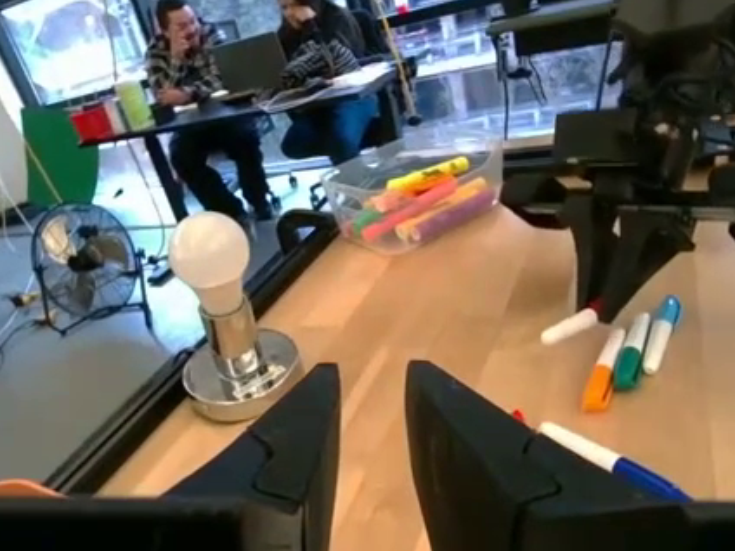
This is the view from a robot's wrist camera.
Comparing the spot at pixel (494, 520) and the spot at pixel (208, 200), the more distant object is the spot at pixel (208, 200).
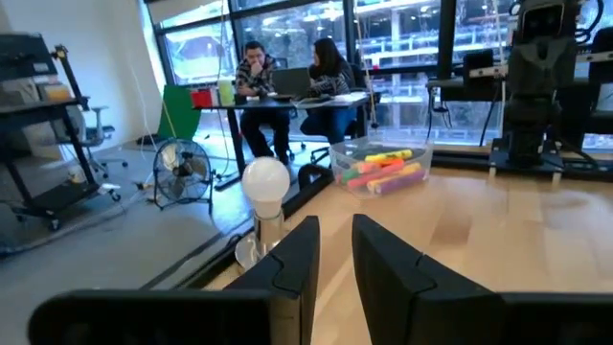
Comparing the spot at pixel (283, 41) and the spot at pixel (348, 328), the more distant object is the spot at pixel (283, 41).
